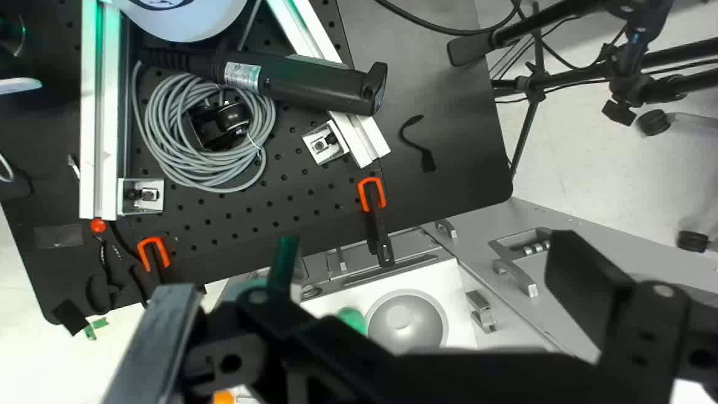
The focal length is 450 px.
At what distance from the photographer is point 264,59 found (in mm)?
472

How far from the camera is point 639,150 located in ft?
4.779

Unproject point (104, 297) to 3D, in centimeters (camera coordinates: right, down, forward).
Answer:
(-31.9, 12.0, 56.2)

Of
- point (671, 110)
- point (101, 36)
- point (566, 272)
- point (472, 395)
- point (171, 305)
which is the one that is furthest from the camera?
point (671, 110)

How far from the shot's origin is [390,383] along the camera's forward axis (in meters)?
0.077

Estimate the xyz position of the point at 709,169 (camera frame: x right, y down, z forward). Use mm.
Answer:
(1114, -103, 1479)

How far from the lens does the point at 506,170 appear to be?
0.585 m

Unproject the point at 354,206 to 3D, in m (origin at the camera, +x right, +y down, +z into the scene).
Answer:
(-0.006, 0.006, 0.568)

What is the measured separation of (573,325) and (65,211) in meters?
0.625

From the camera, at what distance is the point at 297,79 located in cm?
46.2

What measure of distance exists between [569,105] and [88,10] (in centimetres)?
132.2

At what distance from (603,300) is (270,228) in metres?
0.468

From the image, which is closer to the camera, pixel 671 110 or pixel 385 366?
pixel 385 366

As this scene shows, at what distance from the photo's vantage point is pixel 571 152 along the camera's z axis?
143.4 cm

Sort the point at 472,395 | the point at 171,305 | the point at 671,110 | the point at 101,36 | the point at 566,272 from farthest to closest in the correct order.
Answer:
the point at 671,110, the point at 101,36, the point at 566,272, the point at 171,305, the point at 472,395

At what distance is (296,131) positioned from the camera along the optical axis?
549 mm

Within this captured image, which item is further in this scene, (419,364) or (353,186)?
(353,186)

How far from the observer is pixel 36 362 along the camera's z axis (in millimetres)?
1335

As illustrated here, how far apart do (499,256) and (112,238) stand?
60.4 centimetres

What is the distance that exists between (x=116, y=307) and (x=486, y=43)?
566mm

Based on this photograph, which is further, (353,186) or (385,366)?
(353,186)

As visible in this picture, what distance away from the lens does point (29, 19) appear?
0.512 metres

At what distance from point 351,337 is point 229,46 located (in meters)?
0.480
